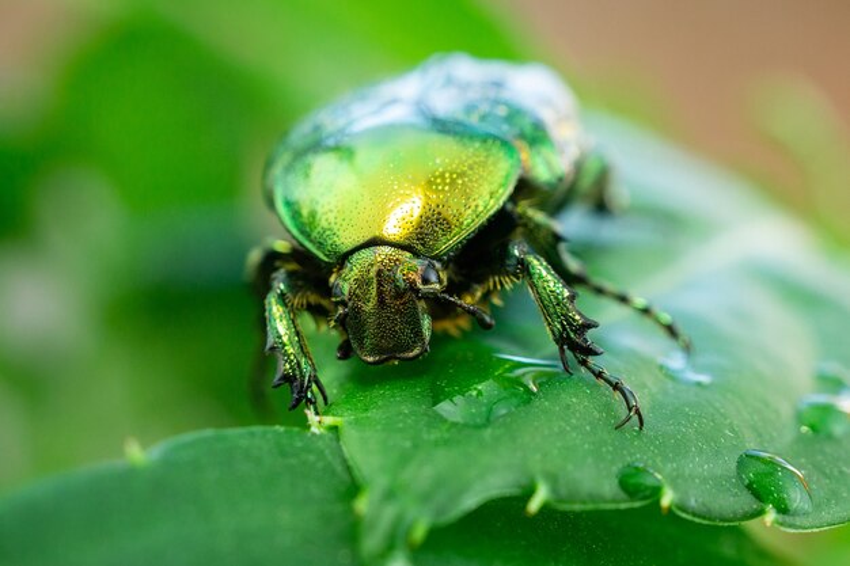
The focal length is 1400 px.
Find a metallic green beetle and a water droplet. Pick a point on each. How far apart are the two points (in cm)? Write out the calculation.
Metallic green beetle: pixel (431, 217), depth ≈ 4.7 cm
Water droplet: pixel (499, 392), depth ≈ 4.3 cm
Offset across the image ≈ 0.6 cm
Depth offset = 4.7 − 4.3 = 0.4 cm
Distance = √(offset across the image² + depth offset²) = √(0.6² + 0.4²) = 0.7 cm
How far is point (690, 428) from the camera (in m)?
0.04
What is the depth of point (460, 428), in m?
0.04
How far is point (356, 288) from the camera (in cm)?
4.6
